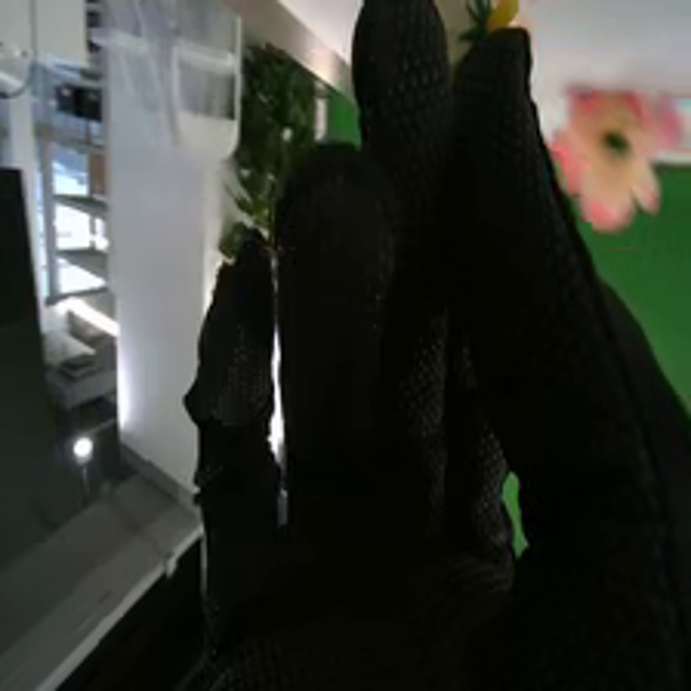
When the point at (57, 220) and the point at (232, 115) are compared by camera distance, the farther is the point at (57, 220).
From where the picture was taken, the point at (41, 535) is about 2.77 m away.
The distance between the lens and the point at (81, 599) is 2.47 m.
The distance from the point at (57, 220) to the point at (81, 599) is 2.94 m.
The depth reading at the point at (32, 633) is 2.30 m.
